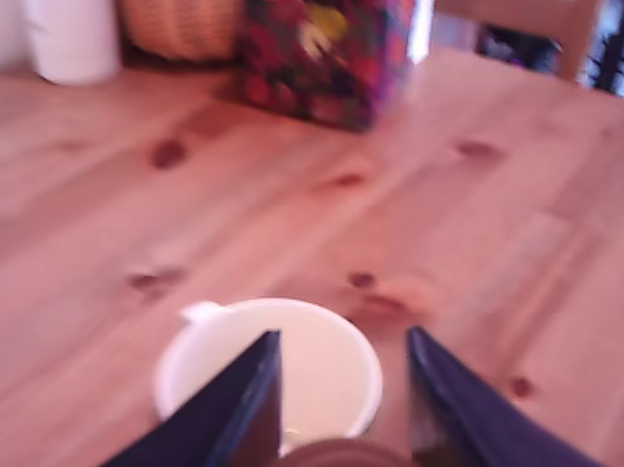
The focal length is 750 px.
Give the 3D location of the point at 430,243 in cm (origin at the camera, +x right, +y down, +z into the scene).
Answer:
(7.5, 0.6, 47.9)

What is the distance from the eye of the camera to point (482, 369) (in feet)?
1.305

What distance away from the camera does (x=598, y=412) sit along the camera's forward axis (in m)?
0.378

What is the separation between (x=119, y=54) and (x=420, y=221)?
349 mm

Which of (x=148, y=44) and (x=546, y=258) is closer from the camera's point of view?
(x=546, y=258)

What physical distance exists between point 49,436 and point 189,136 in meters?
0.276

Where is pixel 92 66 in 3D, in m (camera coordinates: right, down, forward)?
(-0.187, -0.143, 0.636)

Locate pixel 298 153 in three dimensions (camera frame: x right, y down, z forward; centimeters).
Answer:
(-1.0, -6.0, 56.0)

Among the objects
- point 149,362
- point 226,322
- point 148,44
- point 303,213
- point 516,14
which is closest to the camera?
point 226,322

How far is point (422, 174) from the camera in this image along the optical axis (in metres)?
0.541

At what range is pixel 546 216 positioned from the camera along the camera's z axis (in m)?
0.504

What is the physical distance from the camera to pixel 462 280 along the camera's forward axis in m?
0.452

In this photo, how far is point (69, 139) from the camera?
56.7 cm

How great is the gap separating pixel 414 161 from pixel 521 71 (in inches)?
7.67

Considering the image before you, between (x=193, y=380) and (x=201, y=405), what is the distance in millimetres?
204

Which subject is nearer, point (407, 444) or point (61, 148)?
point (407, 444)

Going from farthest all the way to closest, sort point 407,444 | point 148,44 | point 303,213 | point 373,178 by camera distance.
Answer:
point 148,44 → point 373,178 → point 303,213 → point 407,444

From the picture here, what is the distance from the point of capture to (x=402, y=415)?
373 millimetres

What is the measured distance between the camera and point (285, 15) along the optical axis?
1.844 feet

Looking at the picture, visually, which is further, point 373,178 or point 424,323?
point 373,178

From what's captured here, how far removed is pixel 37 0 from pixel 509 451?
60.2 centimetres

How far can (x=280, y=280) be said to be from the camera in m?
0.448

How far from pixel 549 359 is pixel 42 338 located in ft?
0.881
